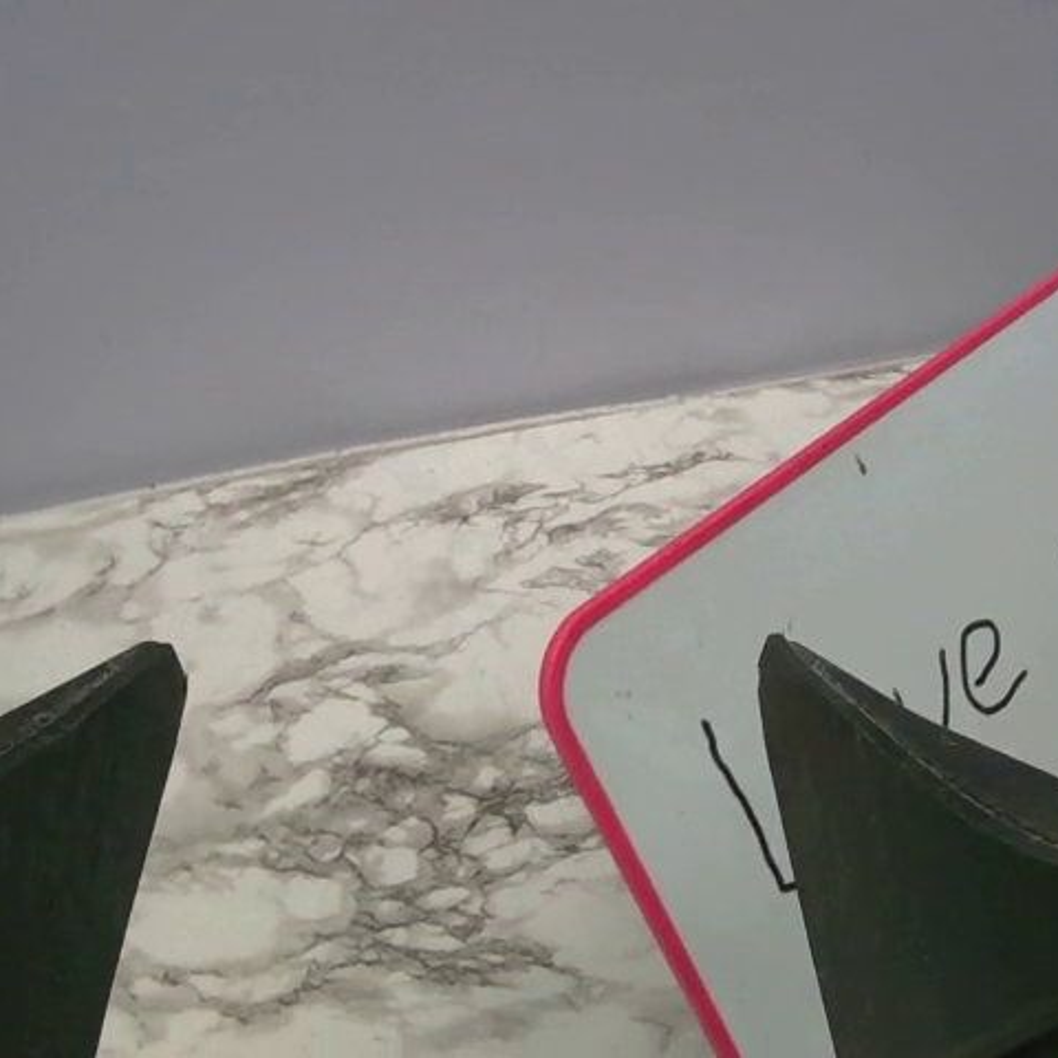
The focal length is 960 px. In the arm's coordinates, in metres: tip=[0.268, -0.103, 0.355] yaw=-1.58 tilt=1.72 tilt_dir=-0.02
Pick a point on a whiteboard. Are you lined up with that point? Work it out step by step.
Whiteboard: pixel (891, 556)
Going straight down, the gripper lands: below the picture
Error right in the picture ~ 0.133 m
Error up in the picture ~ 0.137 m
Picture right, in the arm's axes = (cos(yaw), sin(yaw)) = (cos(-1.58), sin(-1.58)) = (-0.009, -1.000)
Picture up, in the arm's axes = (-sin(yaw), cos(yaw)) = (1.000, -0.009)
Move = error right * picture right + error up * picture up = 0.133 * (-0.009, -1.000) + 0.137 * (1.000, -0.009) = (0.136, -0.134) m
New position = tip + move = (0.268, -0.103) + (0.136, -0.134) = (0.404, -0.237) m
Distance to move = sqrt(0.136**2 + (-0.134)**2) = 0.191 m
Lined up (within 0.02 m)? 0.191 >= 0.02, so no
